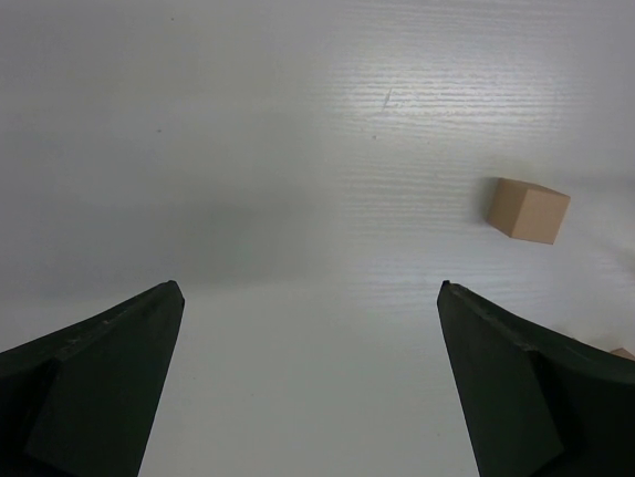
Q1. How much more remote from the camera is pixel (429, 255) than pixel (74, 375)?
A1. 187mm

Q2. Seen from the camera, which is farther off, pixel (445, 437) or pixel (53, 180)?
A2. pixel (445, 437)

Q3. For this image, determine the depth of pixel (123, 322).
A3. 110mm

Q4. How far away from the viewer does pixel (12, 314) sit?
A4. 259mm

